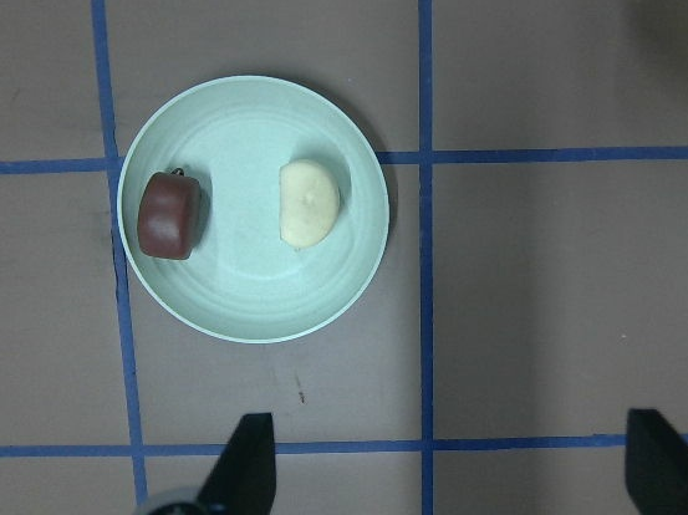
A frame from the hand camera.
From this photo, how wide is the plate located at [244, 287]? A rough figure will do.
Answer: about 20 centimetres
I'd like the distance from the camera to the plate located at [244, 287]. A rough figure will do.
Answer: about 46 centimetres
